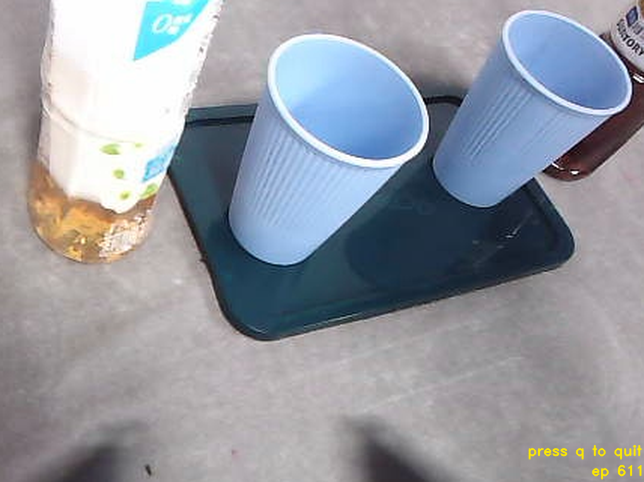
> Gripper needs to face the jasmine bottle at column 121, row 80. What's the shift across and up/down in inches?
left: 1.8 inches and up: 2.0 inches
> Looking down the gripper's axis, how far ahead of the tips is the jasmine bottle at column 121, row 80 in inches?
6.4 inches
